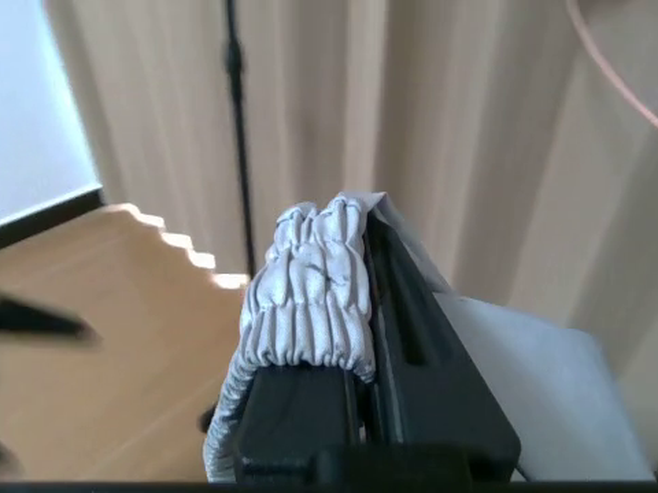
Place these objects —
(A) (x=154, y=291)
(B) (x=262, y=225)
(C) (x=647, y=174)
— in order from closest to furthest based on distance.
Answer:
(C) (x=647, y=174), (B) (x=262, y=225), (A) (x=154, y=291)

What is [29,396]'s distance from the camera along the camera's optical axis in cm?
112.4

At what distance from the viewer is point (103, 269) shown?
4.988 feet

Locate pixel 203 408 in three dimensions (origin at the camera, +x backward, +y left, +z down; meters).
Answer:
(-1.093, 0.313, 0.406)

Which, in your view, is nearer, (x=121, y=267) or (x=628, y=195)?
(x=628, y=195)

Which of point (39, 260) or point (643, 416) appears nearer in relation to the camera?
point (643, 416)

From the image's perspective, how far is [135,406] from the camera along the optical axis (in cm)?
110.0

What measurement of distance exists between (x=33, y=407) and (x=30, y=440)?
95 mm

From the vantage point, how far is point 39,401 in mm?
1108

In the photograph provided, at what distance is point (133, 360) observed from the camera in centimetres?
121.4

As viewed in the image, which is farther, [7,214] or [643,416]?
[7,214]

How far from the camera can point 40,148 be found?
5.332ft

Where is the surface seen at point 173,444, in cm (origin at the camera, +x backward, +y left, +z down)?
(-101.8, 36.3, 46.3)

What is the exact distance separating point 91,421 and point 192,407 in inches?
9.80

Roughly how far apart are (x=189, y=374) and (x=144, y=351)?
0.169 m

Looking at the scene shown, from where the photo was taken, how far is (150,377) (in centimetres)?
117.1

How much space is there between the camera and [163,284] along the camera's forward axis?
1.448m

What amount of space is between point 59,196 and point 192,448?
1260 mm

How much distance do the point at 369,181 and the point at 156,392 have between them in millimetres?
812

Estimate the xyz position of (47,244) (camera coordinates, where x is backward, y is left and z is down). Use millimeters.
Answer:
(-1633, 1067, -8)

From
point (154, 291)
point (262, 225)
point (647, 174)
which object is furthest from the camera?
point (154, 291)

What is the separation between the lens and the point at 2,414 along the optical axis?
3.561 ft

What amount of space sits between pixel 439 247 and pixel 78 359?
42.00 inches
